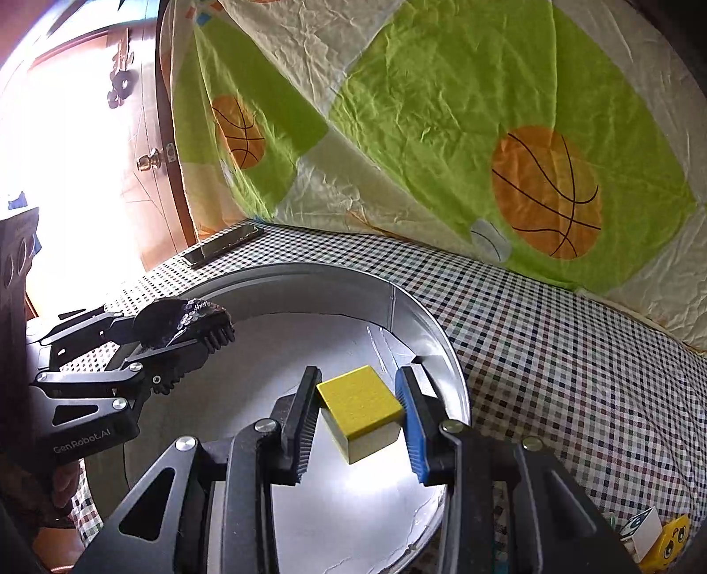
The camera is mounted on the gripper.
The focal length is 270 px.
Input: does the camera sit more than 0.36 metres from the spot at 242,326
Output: no
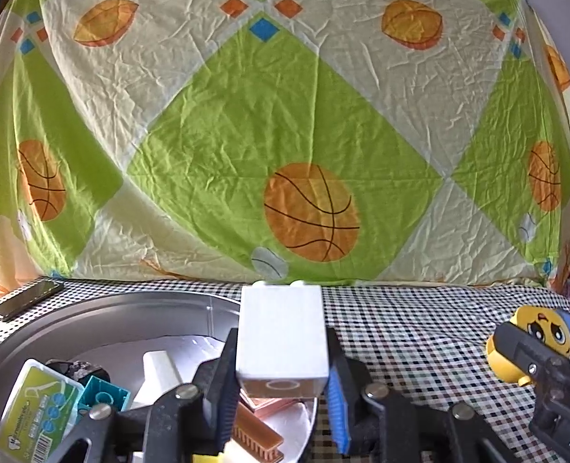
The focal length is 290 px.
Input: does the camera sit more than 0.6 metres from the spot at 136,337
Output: no
